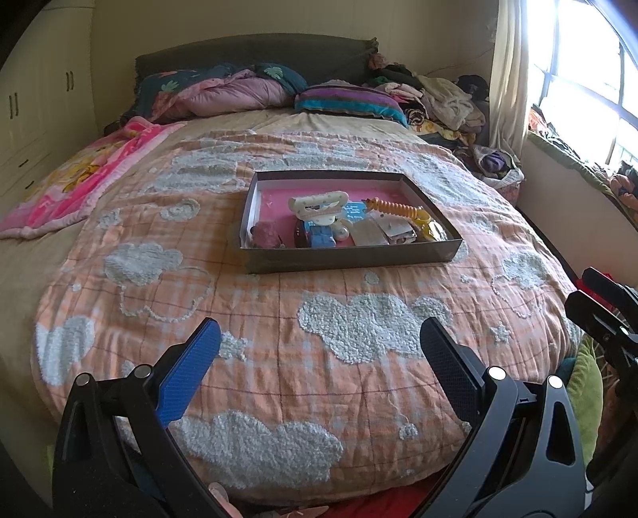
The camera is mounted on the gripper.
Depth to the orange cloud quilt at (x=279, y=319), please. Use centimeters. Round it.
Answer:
25
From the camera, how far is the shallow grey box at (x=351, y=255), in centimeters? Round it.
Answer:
29
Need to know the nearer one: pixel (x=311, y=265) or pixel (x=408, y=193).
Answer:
pixel (x=311, y=265)
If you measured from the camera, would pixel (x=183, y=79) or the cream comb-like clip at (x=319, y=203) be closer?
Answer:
cream comb-like clip at (x=319, y=203)
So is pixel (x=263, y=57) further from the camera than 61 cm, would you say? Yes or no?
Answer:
yes
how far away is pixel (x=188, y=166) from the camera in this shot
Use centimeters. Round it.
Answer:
53
